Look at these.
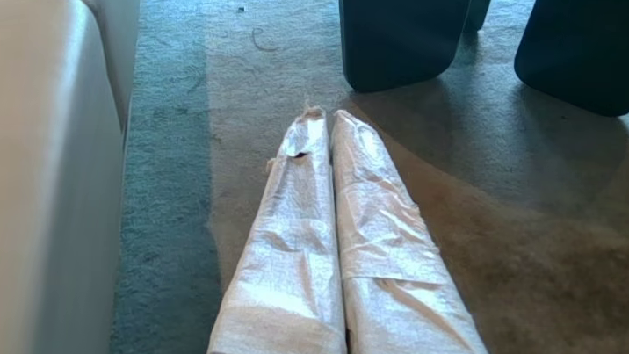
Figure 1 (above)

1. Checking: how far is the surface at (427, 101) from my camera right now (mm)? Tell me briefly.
Depth: 1196 mm.
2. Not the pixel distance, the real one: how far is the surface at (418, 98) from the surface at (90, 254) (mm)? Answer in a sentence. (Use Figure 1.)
It comes to 847 mm.
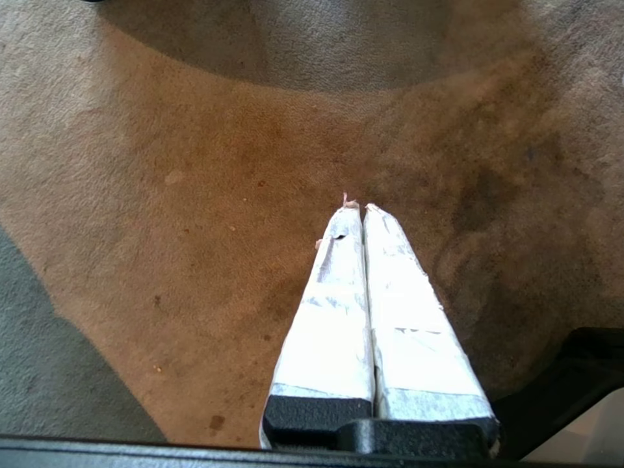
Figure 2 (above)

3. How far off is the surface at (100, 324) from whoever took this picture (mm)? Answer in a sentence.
I'd say 598 mm.
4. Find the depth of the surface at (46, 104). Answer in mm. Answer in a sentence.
Its depth is about 609 mm.
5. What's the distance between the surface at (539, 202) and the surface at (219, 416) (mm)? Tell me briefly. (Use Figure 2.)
Around 538 mm.
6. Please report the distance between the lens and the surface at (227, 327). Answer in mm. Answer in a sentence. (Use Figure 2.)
That's 589 mm.
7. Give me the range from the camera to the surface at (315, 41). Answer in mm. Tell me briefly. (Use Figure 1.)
1328 mm.
